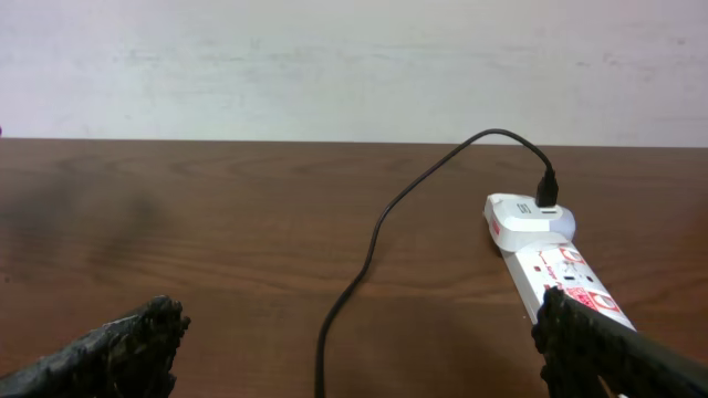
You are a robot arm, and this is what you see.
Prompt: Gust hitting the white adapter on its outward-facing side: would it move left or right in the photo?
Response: Left.

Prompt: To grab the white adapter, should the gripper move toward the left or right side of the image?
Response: Right.

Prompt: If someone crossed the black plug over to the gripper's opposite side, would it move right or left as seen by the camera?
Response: Left.

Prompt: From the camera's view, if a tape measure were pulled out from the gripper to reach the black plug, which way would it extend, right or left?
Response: Right.

